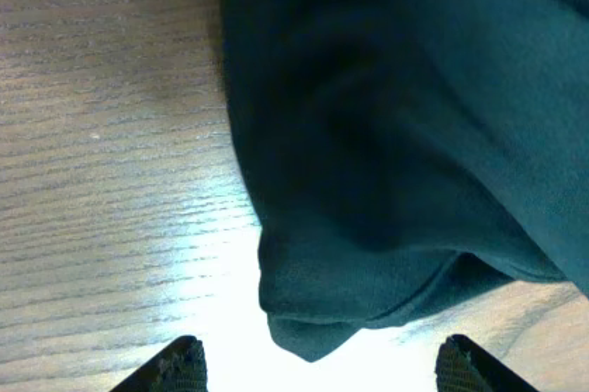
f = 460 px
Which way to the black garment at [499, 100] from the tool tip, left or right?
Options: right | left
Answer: right
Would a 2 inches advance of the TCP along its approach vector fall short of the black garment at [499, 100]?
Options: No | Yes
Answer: Yes
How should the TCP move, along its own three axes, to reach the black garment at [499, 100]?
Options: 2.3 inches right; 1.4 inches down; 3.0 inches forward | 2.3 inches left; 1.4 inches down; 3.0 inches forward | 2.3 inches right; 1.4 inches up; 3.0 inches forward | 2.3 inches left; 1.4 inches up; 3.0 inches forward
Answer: 2.3 inches right; 1.4 inches up; 3.0 inches forward
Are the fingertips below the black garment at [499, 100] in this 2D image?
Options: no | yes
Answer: yes
